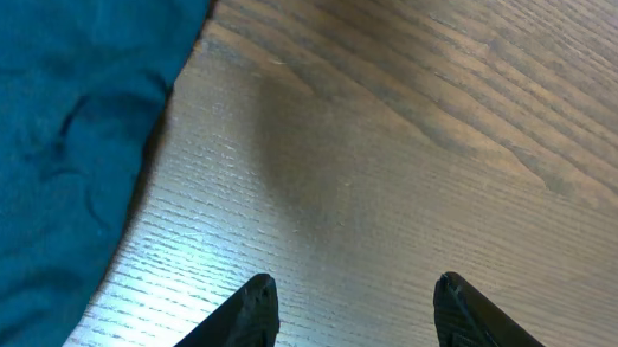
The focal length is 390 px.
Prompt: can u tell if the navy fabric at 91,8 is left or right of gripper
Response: The navy fabric at 91,8? left.

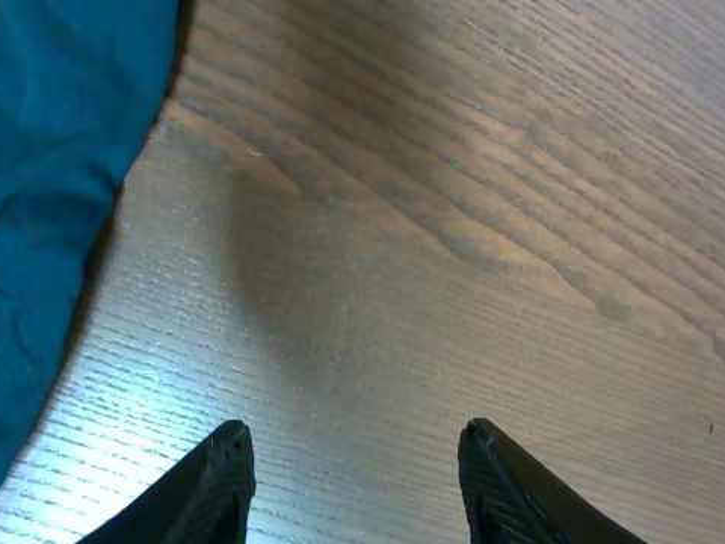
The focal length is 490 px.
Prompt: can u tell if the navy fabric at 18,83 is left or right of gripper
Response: The navy fabric at 18,83? left.

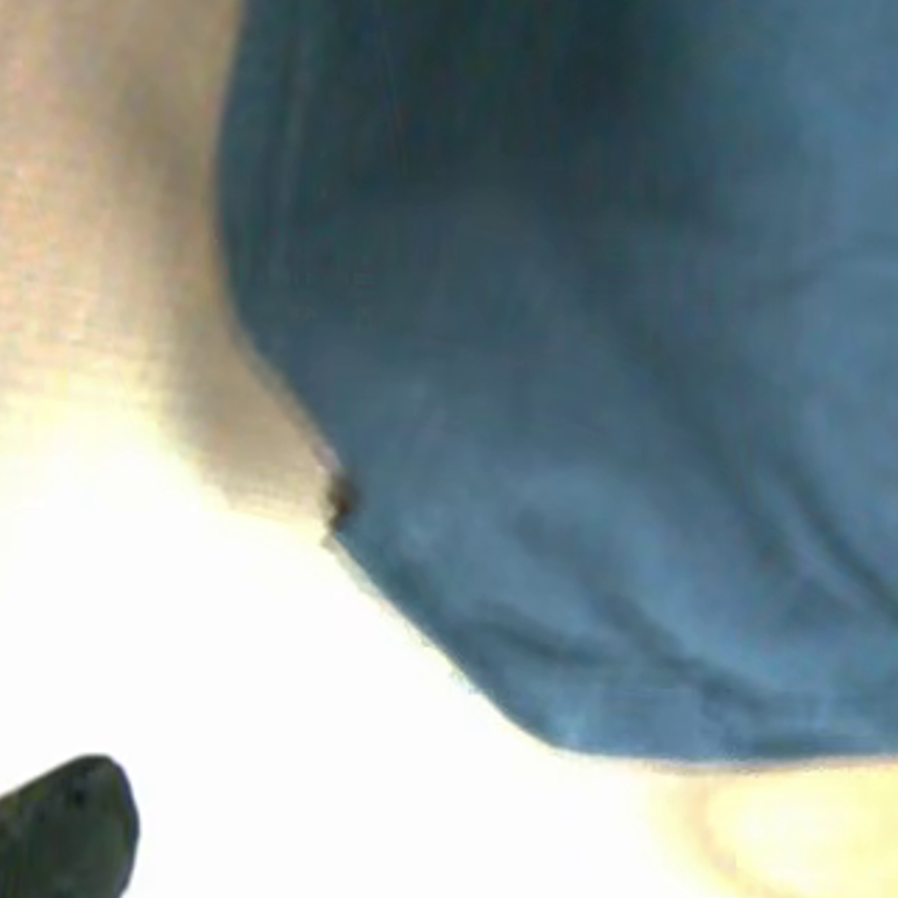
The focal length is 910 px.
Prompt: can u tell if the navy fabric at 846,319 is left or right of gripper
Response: The navy fabric at 846,319? right.

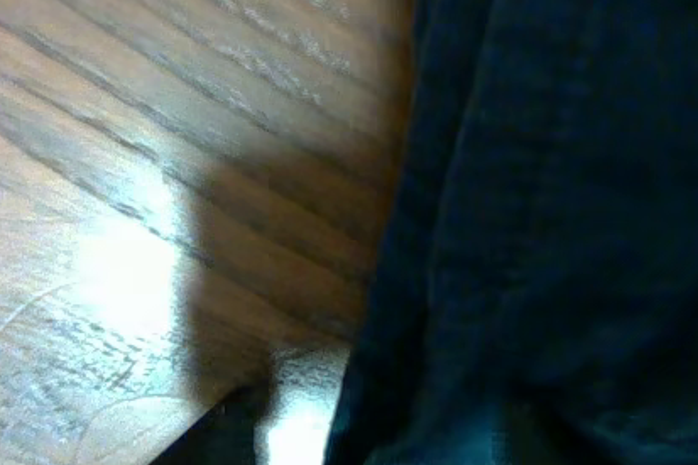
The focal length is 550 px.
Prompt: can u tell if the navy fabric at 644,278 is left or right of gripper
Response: The navy fabric at 644,278? right.

